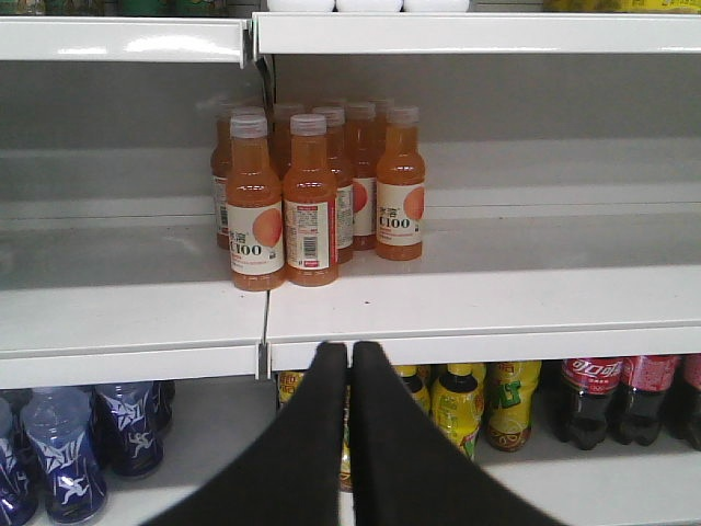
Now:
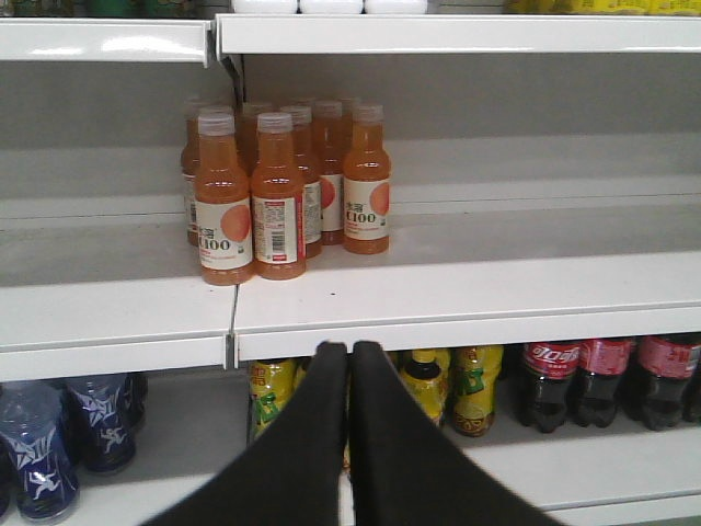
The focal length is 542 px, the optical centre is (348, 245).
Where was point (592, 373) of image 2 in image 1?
[634, 388]
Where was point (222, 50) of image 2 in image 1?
[259, 51]
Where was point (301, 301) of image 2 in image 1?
[333, 310]
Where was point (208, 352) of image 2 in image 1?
[239, 361]
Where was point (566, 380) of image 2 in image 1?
[608, 396]
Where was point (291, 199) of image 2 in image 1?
[324, 204]
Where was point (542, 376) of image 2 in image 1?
[582, 391]
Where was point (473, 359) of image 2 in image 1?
[510, 372]
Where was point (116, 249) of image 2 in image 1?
[146, 251]
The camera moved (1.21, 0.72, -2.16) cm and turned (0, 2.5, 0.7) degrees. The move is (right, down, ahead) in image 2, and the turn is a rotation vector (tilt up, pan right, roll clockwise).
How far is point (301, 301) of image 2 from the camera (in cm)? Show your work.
In image 1: (333, 310)
Lens distortion: small
Corrected for the turn = (333, 310) rotated by (0, -2.5, -0.7) degrees = (310, 310)
Disparity in x = 310 − 301 = 9 px, too small to triangulate
Depth ≈ 62.0 cm
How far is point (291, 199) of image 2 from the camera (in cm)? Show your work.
In image 1: (324, 204)
Lens distortion: small
Corrected for the turn = (324, 204) rotated by (0, -2.5, -0.7) degrees = (300, 204)
Disparity in x = 300 − 291 = 9 px, too small to triangulate
Depth ≈ 63.6 cm
